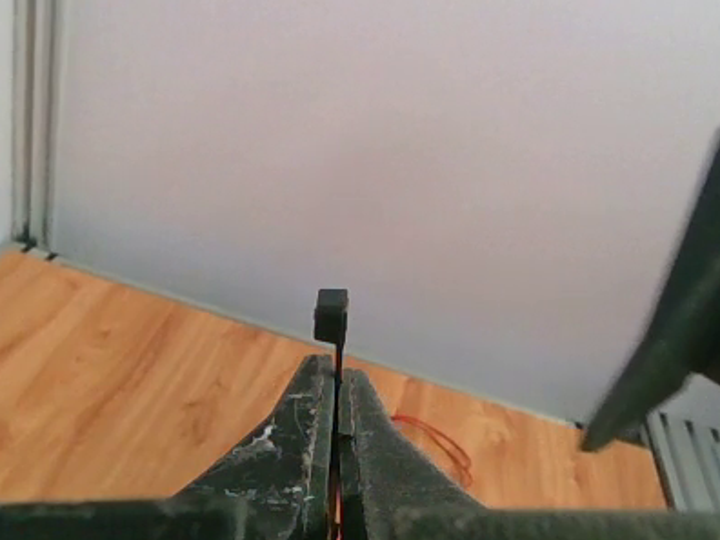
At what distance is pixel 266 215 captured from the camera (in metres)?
0.763

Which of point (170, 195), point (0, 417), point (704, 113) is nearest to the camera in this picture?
point (0, 417)

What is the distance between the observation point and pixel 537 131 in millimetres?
675

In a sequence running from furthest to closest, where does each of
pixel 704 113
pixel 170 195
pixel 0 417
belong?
pixel 170 195
pixel 704 113
pixel 0 417

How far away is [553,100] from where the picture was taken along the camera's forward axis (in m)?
0.660

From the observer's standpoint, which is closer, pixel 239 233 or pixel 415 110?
pixel 415 110

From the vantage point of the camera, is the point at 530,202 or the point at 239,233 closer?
the point at 530,202

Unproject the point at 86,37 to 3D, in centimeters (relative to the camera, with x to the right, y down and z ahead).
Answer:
(-27.7, -23.5, 71.2)

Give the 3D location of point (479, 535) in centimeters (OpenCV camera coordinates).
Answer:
(0.6, 1.3, 3.4)

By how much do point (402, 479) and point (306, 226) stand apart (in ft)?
2.234

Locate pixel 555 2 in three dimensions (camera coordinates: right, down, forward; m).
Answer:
(0.169, -0.231, 0.625)

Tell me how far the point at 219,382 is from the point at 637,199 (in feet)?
1.419

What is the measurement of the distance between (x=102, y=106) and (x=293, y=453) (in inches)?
28.55

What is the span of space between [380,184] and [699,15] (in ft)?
1.038

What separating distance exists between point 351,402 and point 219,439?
0.500 m

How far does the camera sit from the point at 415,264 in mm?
758

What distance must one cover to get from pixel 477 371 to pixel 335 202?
0.818 feet

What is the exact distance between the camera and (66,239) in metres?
0.822

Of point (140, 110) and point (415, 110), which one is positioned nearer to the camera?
point (415, 110)

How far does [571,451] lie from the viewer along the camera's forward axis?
2.287 feet

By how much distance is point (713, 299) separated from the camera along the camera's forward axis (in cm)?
24.8

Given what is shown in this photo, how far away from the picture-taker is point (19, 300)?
677mm

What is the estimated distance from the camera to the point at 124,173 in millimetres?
772
